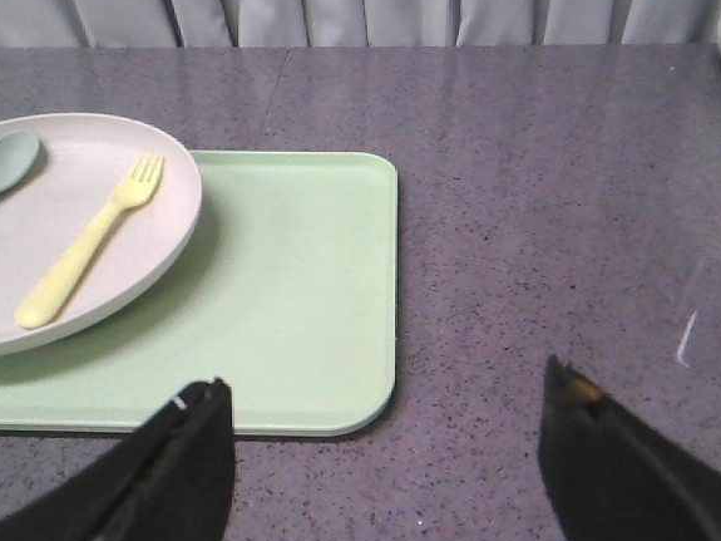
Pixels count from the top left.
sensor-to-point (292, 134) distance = 55.1cm
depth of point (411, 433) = 31.4cm
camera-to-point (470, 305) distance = 38.1cm
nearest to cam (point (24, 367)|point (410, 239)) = point (24, 367)
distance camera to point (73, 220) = 45.4cm
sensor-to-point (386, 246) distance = 42.3cm
